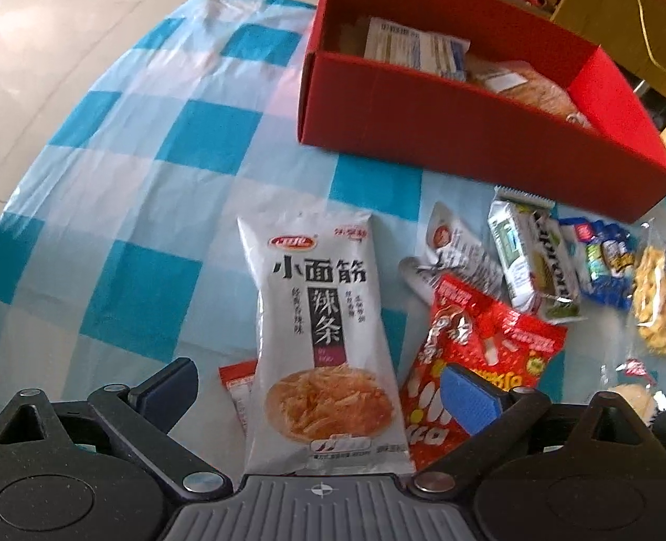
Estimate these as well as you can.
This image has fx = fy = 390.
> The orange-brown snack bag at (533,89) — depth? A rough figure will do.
~27 centimeters
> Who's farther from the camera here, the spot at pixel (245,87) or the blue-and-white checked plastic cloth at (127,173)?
the spot at pixel (245,87)
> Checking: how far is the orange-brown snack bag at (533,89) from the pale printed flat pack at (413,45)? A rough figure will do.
~11 centimeters
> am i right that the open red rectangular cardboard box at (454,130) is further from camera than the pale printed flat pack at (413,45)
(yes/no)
no
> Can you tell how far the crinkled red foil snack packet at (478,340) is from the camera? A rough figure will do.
~18 centimeters
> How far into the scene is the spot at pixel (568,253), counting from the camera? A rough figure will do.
~22 centimeters
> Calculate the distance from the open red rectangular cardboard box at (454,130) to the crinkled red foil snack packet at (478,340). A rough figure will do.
~12 centimeters
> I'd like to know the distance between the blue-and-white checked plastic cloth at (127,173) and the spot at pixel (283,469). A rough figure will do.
~19 centimeters
